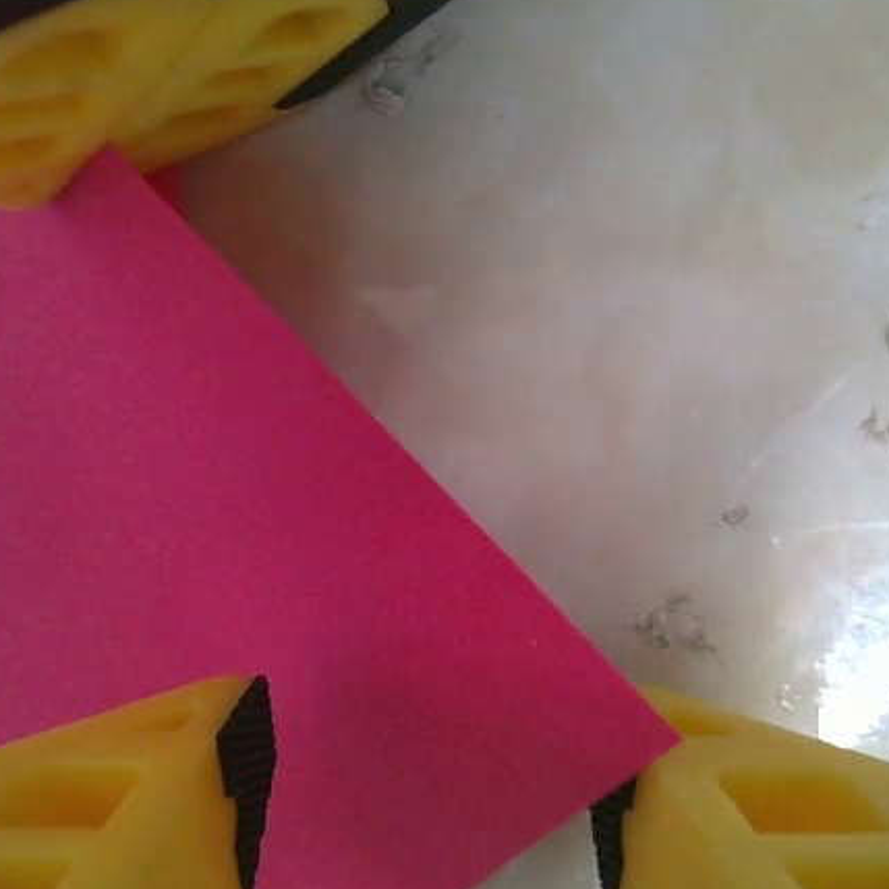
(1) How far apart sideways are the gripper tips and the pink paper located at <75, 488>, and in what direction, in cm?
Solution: left: 4.9 cm
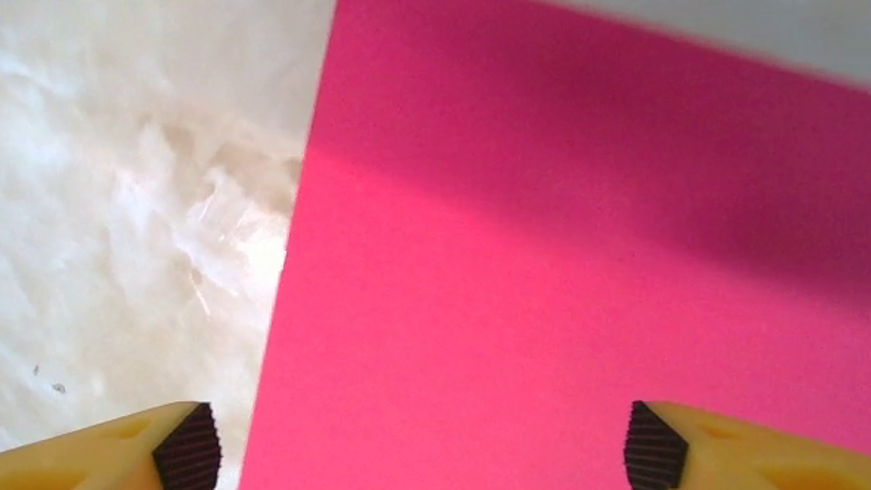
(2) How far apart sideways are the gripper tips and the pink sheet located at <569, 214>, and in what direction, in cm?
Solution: right: 3.2 cm
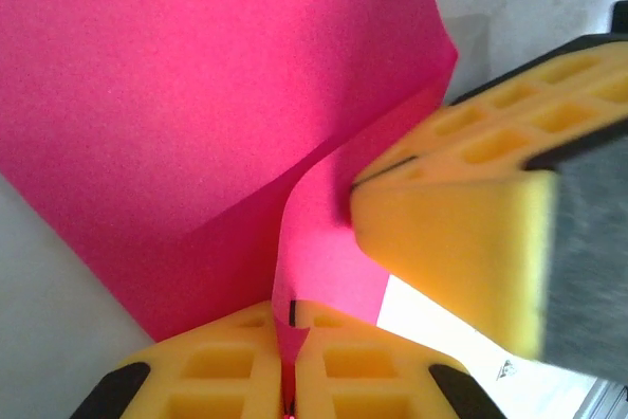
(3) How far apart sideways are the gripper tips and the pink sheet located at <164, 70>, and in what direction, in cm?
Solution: left: 2.1 cm
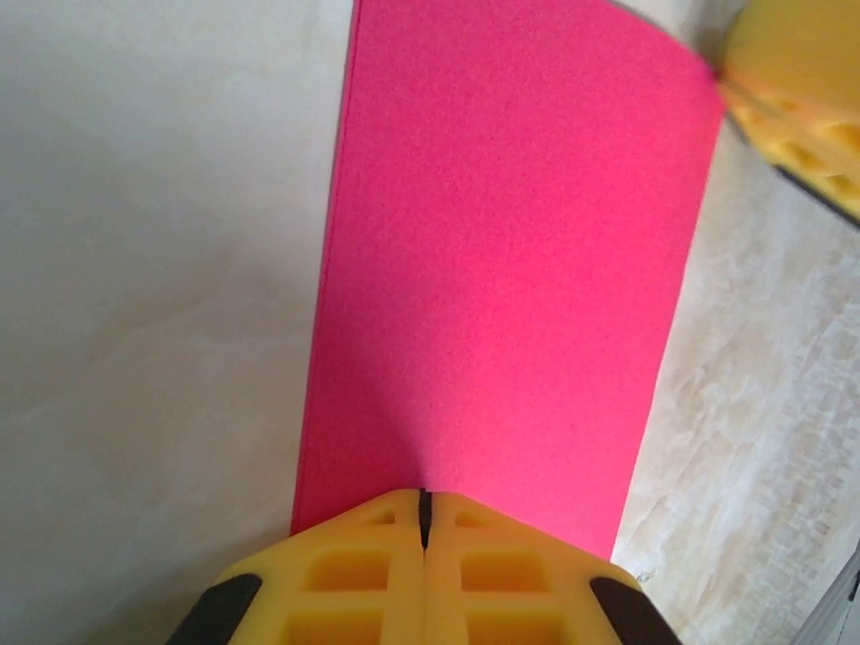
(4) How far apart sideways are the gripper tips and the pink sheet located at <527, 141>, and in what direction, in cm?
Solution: right: 1.7 cm
